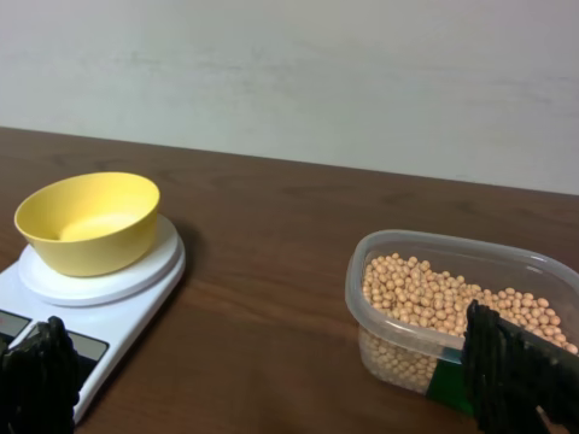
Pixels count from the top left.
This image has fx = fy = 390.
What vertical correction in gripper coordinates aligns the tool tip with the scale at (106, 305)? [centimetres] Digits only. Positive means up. -12.8
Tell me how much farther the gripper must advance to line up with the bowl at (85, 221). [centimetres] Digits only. 27.0
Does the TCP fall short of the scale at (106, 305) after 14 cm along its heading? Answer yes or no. Yes
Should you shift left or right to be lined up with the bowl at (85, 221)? left
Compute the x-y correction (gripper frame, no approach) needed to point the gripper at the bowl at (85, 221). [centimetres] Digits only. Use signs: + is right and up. [-17.1, -9.2]
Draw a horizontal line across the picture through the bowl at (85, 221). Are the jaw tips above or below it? Below
